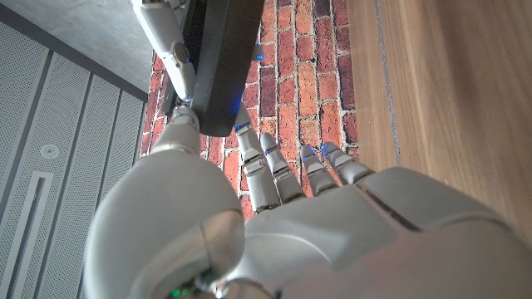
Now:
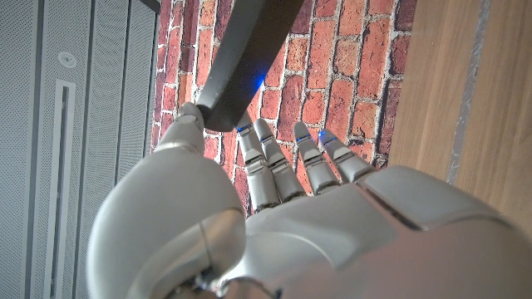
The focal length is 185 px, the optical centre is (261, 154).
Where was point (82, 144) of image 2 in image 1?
[49, 238]
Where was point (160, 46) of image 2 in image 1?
[144, 133]
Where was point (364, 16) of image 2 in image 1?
[317, 100]
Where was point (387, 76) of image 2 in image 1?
[345, 145]
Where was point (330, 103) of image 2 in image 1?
[302, 171]
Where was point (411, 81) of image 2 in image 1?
[364, 147]
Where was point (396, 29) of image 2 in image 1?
[343, 108]
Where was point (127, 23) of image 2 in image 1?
[115, 113]
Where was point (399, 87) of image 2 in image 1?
[357, 153]
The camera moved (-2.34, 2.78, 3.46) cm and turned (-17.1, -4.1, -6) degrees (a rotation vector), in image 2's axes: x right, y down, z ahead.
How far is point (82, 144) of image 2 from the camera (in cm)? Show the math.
Match in image 1: (49, 238)
Lens distortion: small, but non-square pixels can throw off triangulation
Estimated depth ~ 109.9 cm
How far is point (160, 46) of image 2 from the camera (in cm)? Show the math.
Match in image 1: (144, 133)
Lens distortion: small, but non-square pixels can throw off triangulation
Estimated depth ~ 73.4 cm
